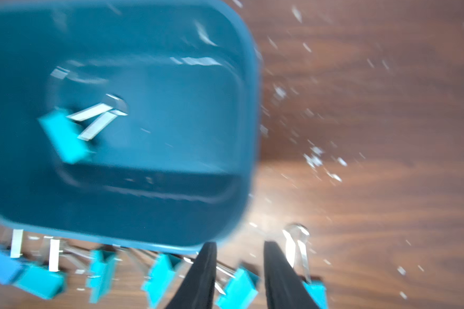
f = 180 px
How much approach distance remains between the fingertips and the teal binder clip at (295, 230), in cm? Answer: 6.9
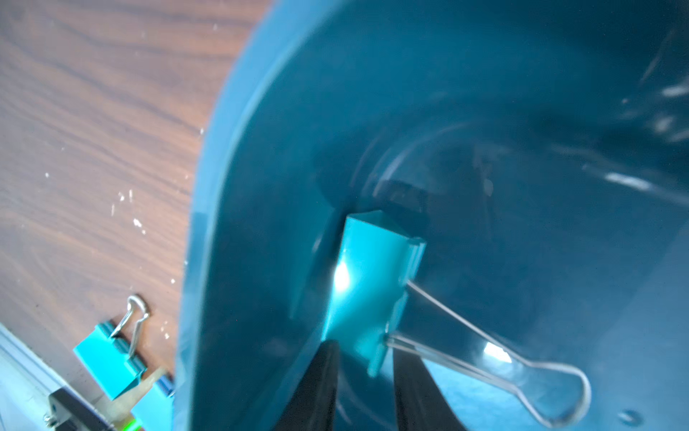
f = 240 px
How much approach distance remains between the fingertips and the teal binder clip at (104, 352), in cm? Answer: 6.1
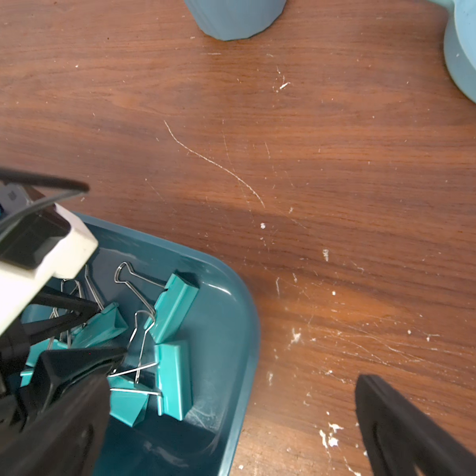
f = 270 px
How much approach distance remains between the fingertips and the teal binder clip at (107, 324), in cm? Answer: 12.1
